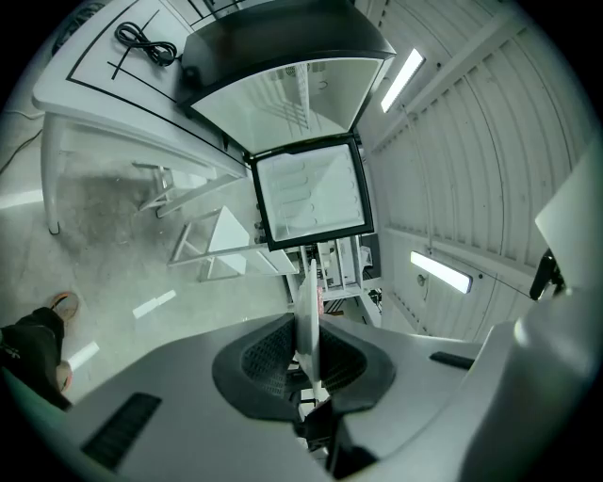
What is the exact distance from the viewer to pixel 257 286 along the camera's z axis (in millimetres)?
2127

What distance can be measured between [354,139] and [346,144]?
46 mm

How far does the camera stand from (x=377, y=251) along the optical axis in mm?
4024

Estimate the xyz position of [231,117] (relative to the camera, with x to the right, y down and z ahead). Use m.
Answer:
(-0.236, -0.429, 0.367)

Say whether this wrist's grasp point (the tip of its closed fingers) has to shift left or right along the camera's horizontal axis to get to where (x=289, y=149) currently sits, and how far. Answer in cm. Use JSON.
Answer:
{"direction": "left", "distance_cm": 5.3}

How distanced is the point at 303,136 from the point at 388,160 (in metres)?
3.278

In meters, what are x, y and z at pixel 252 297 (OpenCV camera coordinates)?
(-0.677, 0.783, 1.915)

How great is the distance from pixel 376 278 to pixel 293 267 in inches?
147.92

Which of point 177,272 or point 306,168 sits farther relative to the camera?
point 177,272

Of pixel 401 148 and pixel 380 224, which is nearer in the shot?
pixel 401 148

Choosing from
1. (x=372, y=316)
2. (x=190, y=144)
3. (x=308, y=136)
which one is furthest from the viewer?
(x=372, y=316)

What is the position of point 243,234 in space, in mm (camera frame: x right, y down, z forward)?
(-491, -65, 1184)

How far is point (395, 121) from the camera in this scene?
1783 millimetres

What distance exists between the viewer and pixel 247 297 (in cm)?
178.2

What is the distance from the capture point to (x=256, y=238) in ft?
7.940

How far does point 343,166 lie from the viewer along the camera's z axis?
540 mm

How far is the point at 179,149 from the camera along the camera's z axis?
0.799ft

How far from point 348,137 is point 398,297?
4.168 meters

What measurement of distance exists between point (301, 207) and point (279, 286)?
9.041 feet

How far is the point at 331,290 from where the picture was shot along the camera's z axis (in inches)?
142.22

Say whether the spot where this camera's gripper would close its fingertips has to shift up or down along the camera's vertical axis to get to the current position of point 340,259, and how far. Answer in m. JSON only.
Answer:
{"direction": "down", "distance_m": 0.358}

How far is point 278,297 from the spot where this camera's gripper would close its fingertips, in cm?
301.2

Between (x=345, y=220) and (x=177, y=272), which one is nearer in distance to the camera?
(x=345, y=220)

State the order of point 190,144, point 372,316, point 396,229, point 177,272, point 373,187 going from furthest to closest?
point 372,316, point 373,187, point 396,229, point 177,272, point 190,144

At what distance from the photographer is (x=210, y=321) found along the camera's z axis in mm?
1085

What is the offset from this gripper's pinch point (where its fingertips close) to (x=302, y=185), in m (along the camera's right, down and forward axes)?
(0.002, -0.289, 0.461)

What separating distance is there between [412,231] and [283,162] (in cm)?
294.7
